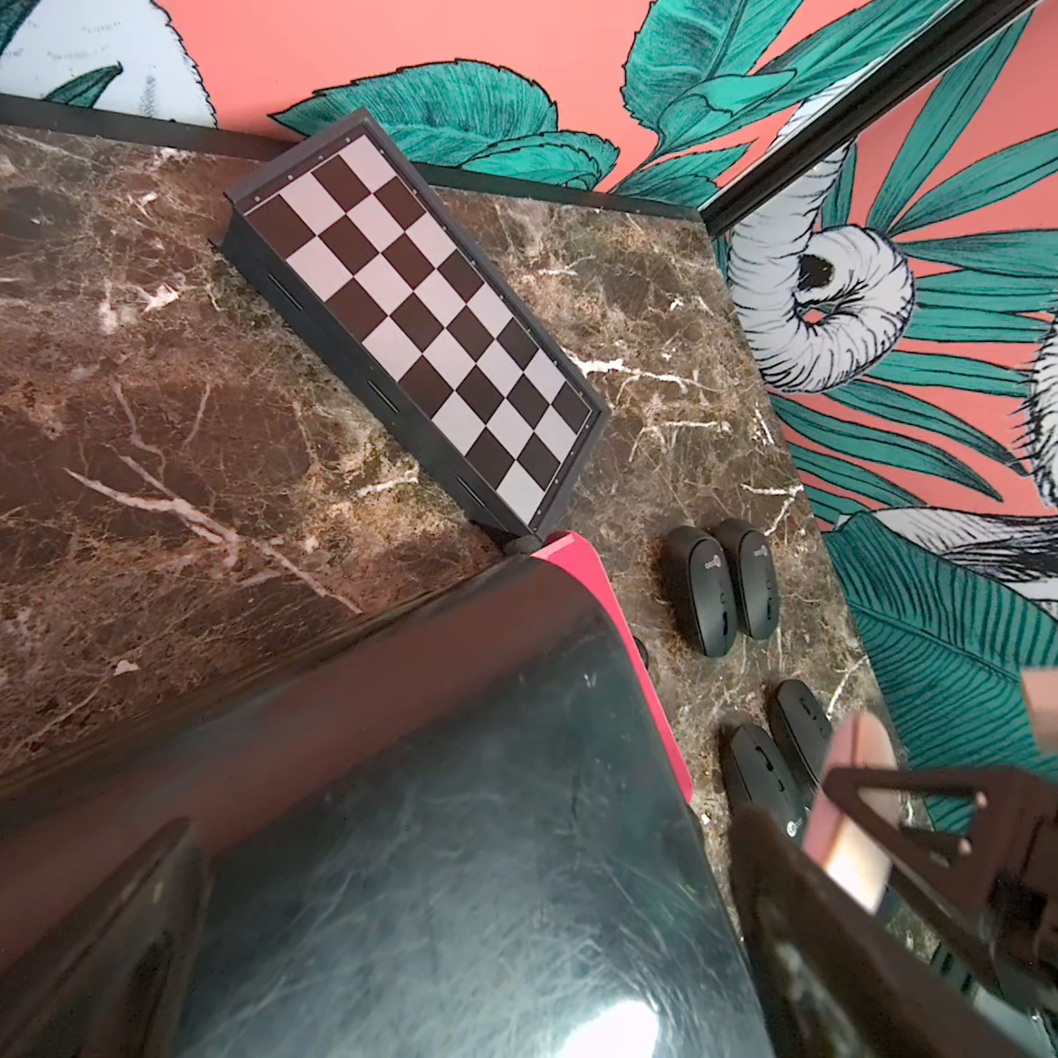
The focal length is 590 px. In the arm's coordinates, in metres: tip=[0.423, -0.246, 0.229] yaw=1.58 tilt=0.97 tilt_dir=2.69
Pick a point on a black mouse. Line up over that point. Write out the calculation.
Black mouse: at (693, 556)
Where the gripper would land: (386, 831)
Offset right in the image ~ 0.317 m
Offset up in the image ~ 0.142 m
Image right, in the arm's axes = (cos(yaw), sin(yaw)) = (cos(1.58), sin(1.58)) = (-0.009, 1.000)
Image up, in the arm's axes = (-sin(yaw), cos(yaw)) = (-1.000, -0.009)
Move = offset right * image right + offset up * image up = 0.317 * (-0.009, 1.000) + 0.142 * (-1.000, -0.009) = (-0.145, 0.316) m
Target = tip + move = (0.423, -0.246) + (-0.145, 0.316) = (0.278, 0.070) m
Distance to move = sqrt((-0.145)**2 + 0.316**2) = 0.348 m
Already lined up (within 0.02 m)? 0.348 >= 0.02, so no
